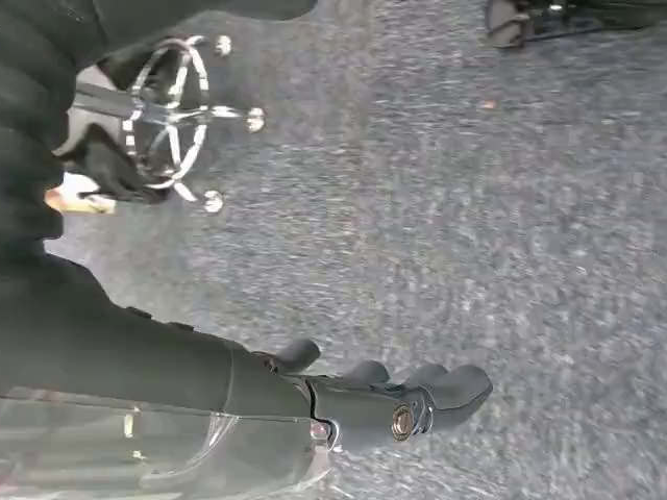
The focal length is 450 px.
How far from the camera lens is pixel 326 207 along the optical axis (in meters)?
0.83

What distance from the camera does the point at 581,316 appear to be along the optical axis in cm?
55.3

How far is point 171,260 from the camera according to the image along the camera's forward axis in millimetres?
1146

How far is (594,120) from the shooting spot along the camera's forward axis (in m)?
0.54

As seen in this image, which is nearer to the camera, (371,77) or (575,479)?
(575,479)

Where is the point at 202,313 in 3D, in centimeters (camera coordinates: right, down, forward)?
(-29.8, 14.6, 106.4)

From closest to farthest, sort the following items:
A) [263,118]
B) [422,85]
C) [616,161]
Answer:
[616,161] < [422,85] < [263,118]

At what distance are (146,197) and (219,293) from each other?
308 millimetres

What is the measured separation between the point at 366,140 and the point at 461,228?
233 mm

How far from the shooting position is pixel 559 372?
22.37 inches

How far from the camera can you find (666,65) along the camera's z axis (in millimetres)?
496

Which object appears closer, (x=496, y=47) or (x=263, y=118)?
(x=496, y=47)

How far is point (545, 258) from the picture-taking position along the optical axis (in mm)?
581

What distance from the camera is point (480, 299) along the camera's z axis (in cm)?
63.8

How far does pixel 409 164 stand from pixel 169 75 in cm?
66.7

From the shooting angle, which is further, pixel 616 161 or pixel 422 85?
pixel 422 85

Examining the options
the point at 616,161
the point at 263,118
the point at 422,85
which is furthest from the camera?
the point at 263,118

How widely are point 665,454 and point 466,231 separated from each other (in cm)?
36.6

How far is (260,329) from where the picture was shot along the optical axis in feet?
3.08

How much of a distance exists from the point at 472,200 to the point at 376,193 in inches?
6.72

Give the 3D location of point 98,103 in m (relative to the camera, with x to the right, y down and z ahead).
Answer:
(-0.436, -0.274, 0.875)

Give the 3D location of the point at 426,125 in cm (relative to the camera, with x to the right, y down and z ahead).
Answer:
(14.6, -19.4, 69.6)

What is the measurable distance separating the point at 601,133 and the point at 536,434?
404 mm
